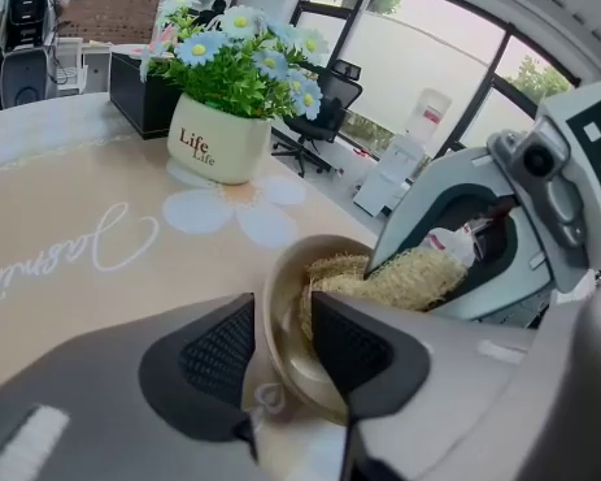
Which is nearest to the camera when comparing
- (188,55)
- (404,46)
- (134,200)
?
(188,55)

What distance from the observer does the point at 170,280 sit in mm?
121

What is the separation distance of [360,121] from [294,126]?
3.398 ft

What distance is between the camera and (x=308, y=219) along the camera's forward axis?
0.754ft

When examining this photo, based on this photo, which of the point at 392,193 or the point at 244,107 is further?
the point at 392,193

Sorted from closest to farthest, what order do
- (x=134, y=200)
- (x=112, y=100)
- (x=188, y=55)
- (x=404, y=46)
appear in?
(x=188, y=55)
(x=134, y=200)
(x=112, y=100)
(x=404, y=46)

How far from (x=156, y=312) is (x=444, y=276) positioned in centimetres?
16.0

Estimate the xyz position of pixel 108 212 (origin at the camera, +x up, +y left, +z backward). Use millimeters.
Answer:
(16, 160, -120)

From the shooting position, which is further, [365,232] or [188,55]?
[365,232]

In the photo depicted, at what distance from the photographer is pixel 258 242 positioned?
17.7 cm

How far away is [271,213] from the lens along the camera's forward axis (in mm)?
209

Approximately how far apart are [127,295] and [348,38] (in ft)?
9.953

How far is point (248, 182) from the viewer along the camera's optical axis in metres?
0.225

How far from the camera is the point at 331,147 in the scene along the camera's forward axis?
1998mm

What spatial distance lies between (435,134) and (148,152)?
2536 millimetres

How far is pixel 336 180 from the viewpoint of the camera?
2.145m

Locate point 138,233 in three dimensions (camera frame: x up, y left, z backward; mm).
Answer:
(0, 126, -126)

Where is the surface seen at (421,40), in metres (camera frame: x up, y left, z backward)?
(2.078, -1.416, -1.283)

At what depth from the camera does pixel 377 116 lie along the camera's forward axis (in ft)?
6.525

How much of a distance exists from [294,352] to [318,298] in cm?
4.1

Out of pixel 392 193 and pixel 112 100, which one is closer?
pixel 112 100

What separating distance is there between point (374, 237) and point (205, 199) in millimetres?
216

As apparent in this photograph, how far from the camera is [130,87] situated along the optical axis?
154mm
